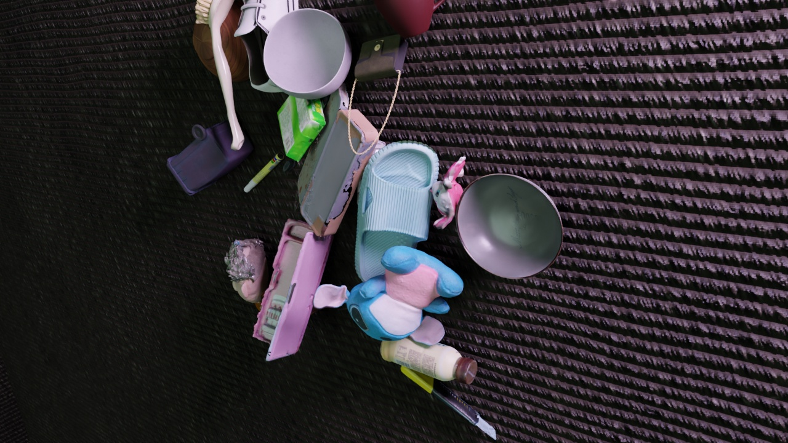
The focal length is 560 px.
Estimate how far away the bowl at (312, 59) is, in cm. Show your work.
Opposite edges: (307, 8), (307, 99)
Actual span across the view ≈ 13.8 cm
Apparent span = 99 − 8 = 91 px
Depth = focal length × actual span / apparent span = 560 × 13.8 / 91 = 84.9 cm
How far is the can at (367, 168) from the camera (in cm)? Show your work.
Opposite edges: (383, 141), (358, 196)
Actual span across the view ≈ 9.6 cm
Apparent span = √((383 − 358)² + (196 − 141)²) = 60 px
Depth = focal length × actual span / apparent span = 560 × 9.6 / 60 = 89.6 cm
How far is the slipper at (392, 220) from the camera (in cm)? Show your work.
Opposite edges: (404, 141), (381, 275)
Actual span across the view ≈ 20.8 cm
Apparent span = √((404 − 381)² + (275 − 141)²) = 136 px
Depth = focal length × actual span / apparent span = 560 × 20.8 / 136 = 85.6 cm
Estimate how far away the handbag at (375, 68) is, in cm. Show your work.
Opposite edges: (386, 36), (361, 155)
Actual span across the view ≈ 17.2 cm
Apparent span = √((386 − 361)² + (155 − 36)²) = 122 px
Depth = focal length × actual span / apparent span = 560 × 17.2 / 122 = 79.0 cm
